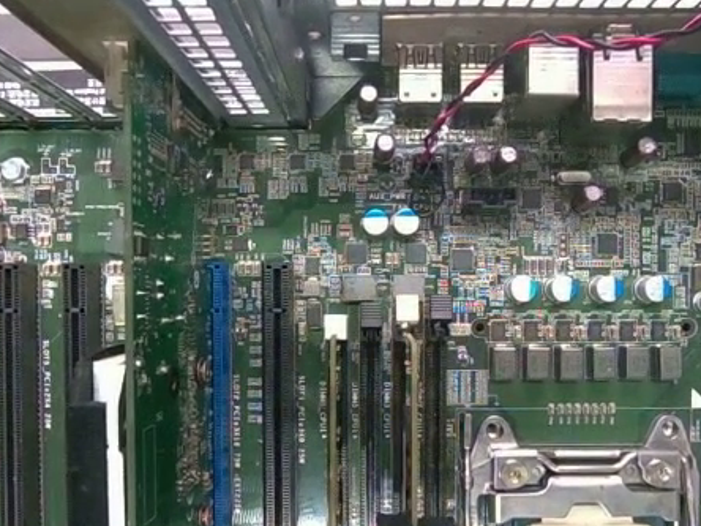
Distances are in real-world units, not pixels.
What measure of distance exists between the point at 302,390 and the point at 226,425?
2.6cm

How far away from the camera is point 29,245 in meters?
0.202

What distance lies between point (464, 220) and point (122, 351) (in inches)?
4.27

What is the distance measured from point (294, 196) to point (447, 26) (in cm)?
6.8

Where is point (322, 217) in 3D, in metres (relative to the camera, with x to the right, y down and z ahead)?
(-0.009, -0.014, 0.199)

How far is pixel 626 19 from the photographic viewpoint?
0.166m

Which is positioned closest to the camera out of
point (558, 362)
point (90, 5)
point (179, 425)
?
point (90, 5)

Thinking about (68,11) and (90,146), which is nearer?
(68,11)

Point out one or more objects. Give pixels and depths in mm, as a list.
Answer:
- ram (411, 419): 190 mm

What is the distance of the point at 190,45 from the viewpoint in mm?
136

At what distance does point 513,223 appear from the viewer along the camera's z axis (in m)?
0.197

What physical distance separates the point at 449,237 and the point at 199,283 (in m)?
0.077

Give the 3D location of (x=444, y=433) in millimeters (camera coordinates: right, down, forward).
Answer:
(30, 54, 192)

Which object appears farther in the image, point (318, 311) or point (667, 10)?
point (318, 311)

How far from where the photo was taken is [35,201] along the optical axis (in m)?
0.202

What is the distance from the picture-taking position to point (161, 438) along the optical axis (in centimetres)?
14.2

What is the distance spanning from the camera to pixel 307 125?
0.656 ft

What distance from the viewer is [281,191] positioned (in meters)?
0.200
